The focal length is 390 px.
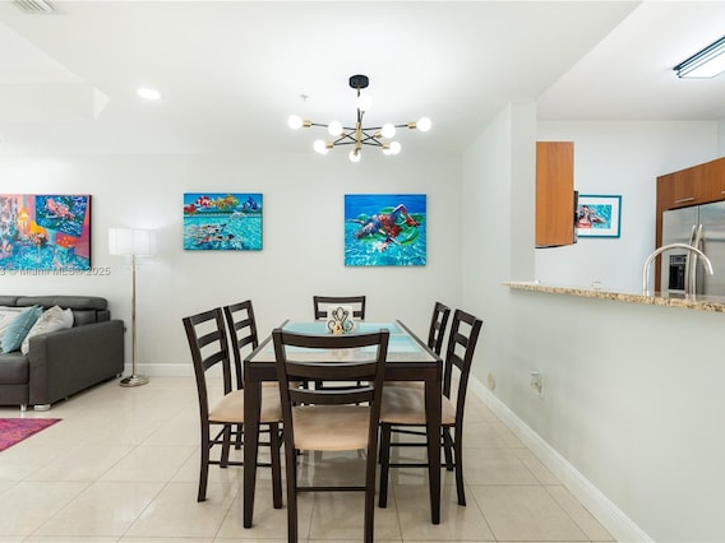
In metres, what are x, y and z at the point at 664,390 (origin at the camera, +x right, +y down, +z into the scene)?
(1.17, 0.47, 1.54)

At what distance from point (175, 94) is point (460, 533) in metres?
3.29

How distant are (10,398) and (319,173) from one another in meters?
3.47

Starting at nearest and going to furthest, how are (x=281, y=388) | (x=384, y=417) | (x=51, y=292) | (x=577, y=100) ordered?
(x=281, y=388) < (x=384, y=417) < (x=577, y=100) < (x=51, y=292)

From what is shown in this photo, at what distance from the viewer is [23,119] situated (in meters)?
3.41

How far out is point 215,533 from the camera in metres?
1.77

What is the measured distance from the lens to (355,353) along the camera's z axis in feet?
6.75

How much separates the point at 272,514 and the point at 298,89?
2.64m

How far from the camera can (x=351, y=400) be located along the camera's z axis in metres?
1.64

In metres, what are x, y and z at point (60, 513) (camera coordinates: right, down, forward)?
(-1.51, 1.21, 1.91)

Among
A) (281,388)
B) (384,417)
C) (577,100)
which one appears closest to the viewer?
(281,388)

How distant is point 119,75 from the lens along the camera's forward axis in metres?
2.57

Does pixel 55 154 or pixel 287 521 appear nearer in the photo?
pixel 287 521

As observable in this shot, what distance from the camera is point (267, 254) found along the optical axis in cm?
435

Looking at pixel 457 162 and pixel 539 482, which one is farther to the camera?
pixel 457 162

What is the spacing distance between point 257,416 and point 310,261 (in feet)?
8.82

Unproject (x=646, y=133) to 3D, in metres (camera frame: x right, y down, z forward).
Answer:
(2.87, -1.40, 4.00)

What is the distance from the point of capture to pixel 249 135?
3.79 m

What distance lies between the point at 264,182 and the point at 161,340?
214 centimetres

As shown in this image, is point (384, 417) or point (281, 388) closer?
point (281, 388)

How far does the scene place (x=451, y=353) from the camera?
7.21ft

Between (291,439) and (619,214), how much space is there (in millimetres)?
3901

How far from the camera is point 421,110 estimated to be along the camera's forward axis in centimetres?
313
